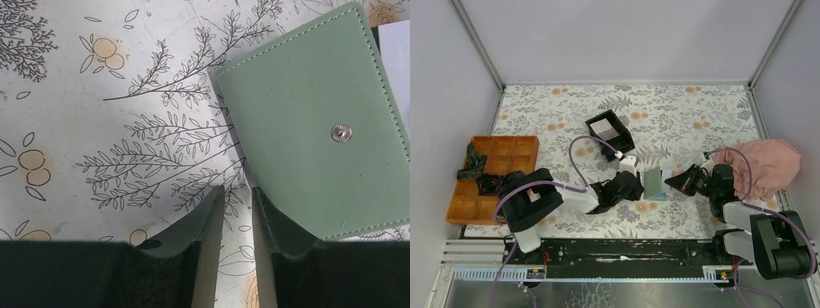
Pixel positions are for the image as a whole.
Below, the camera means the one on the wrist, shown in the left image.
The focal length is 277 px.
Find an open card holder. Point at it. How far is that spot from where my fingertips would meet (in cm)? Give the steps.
Where the fingertips would meet: at (238, 191), depth ≈ 14.9 cm
Open card holder: at (318, 122), depth ≈ 12.7 cm
Forward = object depth - fingertip depth = 12.7 - 14.9 = -2.2 cm
Right of the fingertips ≈ 3.7 cm
Down from the fingertips ≈ -3.5 cm
Total distance = √(forward² + right² + down²) = √((-2.2)² + 3.7² + (-3.5)²) = 5.5 cm
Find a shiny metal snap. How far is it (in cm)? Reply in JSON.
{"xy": [340, 133], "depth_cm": 12.4}
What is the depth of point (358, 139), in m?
0.122
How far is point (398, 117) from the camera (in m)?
0.114
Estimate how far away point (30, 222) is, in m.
0.119
